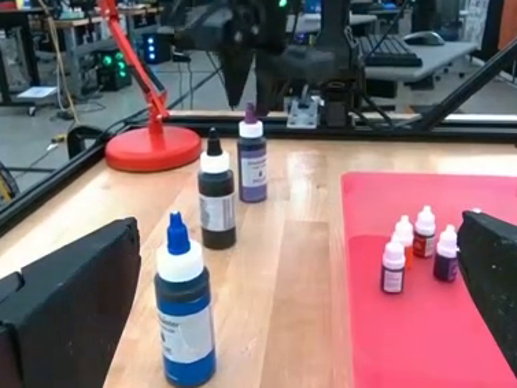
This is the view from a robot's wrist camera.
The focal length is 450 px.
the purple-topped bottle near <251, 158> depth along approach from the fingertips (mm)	392
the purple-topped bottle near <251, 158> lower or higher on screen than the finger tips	higher
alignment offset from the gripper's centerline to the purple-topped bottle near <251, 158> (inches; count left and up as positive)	[0.6, -5.3]
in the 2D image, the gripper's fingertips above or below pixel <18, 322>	above
